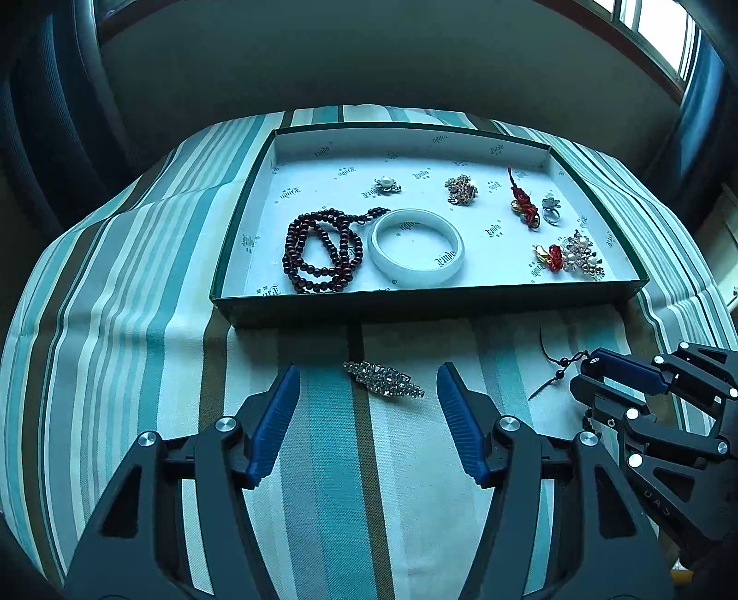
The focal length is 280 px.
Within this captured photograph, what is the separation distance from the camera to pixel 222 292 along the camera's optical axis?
0.15 meters

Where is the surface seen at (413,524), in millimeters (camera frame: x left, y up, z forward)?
(-22, -113, 108)

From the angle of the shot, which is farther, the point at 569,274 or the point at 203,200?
the point at 203,200

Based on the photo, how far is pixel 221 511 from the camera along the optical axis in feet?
0.14

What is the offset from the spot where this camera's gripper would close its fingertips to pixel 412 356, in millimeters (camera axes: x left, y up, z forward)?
(-25, 2, 28)

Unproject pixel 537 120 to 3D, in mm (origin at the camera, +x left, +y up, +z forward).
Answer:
(-503, 534, 614)

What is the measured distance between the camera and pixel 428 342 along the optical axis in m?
0.16

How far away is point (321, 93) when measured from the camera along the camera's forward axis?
0.55 metres

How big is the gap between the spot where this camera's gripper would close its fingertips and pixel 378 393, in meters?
0.02

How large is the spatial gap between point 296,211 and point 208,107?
2.025ft

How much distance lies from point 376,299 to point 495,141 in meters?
0.26

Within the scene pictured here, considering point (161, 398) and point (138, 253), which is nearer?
point (161, 398)

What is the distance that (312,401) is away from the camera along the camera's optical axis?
0.14 m

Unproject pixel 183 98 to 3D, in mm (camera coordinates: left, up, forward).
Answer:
(472, 510, 466)

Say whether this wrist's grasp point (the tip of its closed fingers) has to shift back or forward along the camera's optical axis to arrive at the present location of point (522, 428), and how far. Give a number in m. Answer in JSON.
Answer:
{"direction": "back", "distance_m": 0.059}

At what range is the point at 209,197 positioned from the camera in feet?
0.78

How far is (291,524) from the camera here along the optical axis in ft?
0.35

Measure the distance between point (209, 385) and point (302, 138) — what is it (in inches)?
9.75

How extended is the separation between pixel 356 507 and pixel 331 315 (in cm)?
10.5

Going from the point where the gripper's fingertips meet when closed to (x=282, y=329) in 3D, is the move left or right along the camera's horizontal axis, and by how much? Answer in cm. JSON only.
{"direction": "left", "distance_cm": 5.2}

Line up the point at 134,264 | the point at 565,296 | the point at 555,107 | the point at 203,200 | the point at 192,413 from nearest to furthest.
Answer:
the point at 192,413 → the point at 565,296 → the point at 134,264 → the point at 203,200 → the point at 555,107

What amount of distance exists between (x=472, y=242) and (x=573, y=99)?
0.84 meters

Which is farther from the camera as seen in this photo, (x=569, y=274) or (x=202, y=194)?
(x=202, y=194)

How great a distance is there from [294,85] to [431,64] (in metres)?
0.34

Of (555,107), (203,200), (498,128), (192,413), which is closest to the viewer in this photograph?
(192,413)

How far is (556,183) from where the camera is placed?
0.27 metres

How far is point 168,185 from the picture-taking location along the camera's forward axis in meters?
0.29
